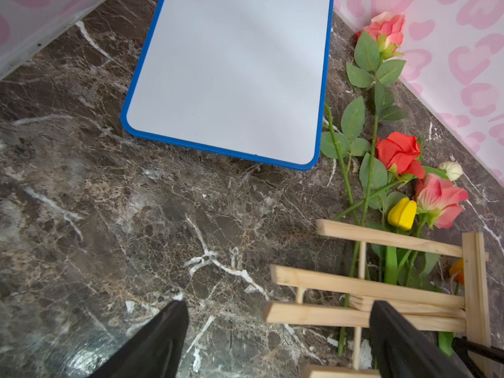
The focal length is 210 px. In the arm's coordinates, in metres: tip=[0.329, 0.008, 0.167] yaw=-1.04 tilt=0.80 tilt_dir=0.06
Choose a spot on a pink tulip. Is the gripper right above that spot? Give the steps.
Pink tulip: pixel (439, 196)
Going straight down, the gripper lands at: (218, 271)
Offset right in the image ≈ 0.315 m
Offset up in the image ≈ 0.091 m
Image right, in the arm's axes = (cos(yaw), sin(yaw)) = (cos(-1.04), sin(-1.04)) = (0.506, -0.862)
Image up, in the arm's axes = (-sin(yaw), cos(yaw)) = (0.862, 0.506)
Move = offset right × image right + offset up × image up = 0.315 × (0.506, -0.862) + 0.091 × (0.862, 0.506) = (0.238, -0.225) m
New position = tip + move = (0.329, 0.008) + (0.238, -0.225) = (0.567, -0.217) m
Length of the move = √(0.238² + (-0.225)²) = 0.328 m
Lined up (within 0.02 m)? 0.328 ≥ 0.02, so no
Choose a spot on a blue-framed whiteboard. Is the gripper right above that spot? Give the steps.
Blue-framed whiteboard: pixel (226, 92)
Going straight down, the gripper lands at: (218, 271)
Offset right in the image ≈ -0.007 m (as if seen from straight overhead; perspective puts the point's pixel right of the landing spot)
Offset up in the image ≈ 0.183 m
Image right, in the arm's axes = (cos(yaw), sin(yaw)) = (cos(-1.04), sin(-1.04)) = (0.506, -0.862)
Image up, in the arm's axes = (-sin(yaw), cos(yaw)) = (0.862, 0.506)
Move = offset right × image right + offset up × image up = -0.007 × (0.506, -0.862) + 0.183 × (0.862, 0.506) = (0.154, 0.099) m
New position = tip + move = (0.329, 0.008) + (0.154, 0.099) = (0.483, 0.107) m
Length of the move = √(0.154² + 0.099²) = 0.183 m
Lined up (within 0.02 m)? 0.183 ≥ 0.02, so no
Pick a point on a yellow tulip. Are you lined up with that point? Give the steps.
Yellow tulip: pixel (401, 217)
Going straight down, the gripper lands at: (218, 271)
Offset right in the image ≈ 0.242 m
Offset up in the image ≈ 0.061 m
Image right, in the arm's axes = (cos(yaw), sin(yaw)) = (cos(-1.04), sin(-1.04)) = (0.506, -0.862)
Image up, in the arm's axes = (-sin(yaw), cos(yaw)) = (0.862, 0.506)
Move = offset right × image right + offset up × image up = 0.242 × (0.506, -0.862) + 0.061 × (0.862, 0.506) = (0.175, -0.178) m
New position = tip + move = (0.329, 0.008) + (0.175, -0.178) = (0.504, -0.170) m
Length of the move = √(0.175² + (-0.178)²) = 0.250 m
Lined up (within 0.02 m)? 0.250 ≥ 0.02, so no
